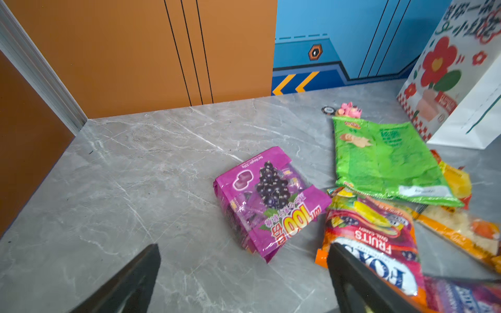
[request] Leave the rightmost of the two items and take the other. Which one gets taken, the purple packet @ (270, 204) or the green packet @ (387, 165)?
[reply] The purple packet
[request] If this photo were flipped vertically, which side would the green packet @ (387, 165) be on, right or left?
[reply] Right
